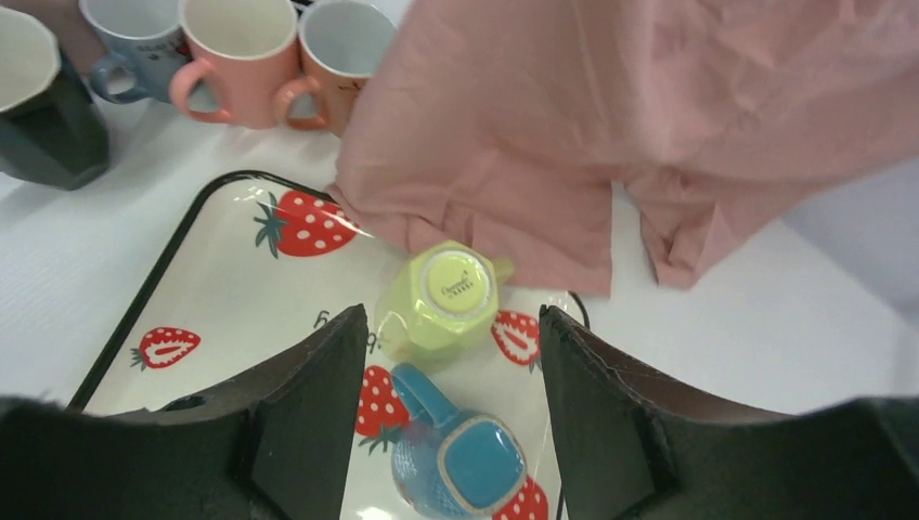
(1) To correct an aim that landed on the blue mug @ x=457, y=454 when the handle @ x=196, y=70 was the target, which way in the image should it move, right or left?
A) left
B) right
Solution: A
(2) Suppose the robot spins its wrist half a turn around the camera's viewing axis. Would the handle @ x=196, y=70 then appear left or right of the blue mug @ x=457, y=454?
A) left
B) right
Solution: B
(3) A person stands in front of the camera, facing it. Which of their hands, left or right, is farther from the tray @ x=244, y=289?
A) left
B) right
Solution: A
